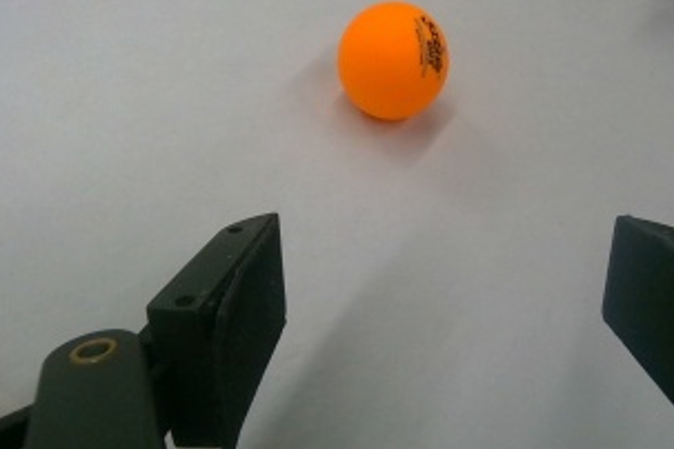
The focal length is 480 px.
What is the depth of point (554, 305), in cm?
16.1
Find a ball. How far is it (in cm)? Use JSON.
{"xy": [392, 61], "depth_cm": 15.9}
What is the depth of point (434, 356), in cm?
14.5
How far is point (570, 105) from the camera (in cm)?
21.1
